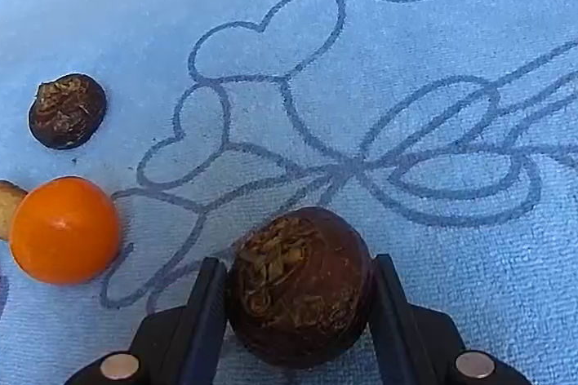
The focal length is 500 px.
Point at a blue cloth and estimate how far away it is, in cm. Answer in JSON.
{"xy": [466, 33], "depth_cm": 19.5}
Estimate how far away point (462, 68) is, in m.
0.18
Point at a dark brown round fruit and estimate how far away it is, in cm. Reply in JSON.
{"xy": [303, 272], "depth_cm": 10.6}
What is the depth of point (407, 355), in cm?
8.3
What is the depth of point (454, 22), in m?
0.20
